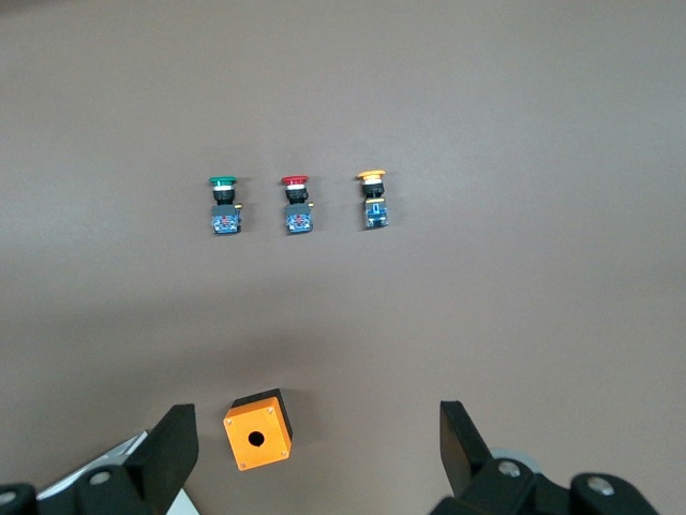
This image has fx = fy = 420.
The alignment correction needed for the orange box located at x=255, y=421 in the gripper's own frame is 10.9 centimeters left and 20.7 centimeters down.
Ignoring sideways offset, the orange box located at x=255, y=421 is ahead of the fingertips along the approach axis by 38.2 centimeters.
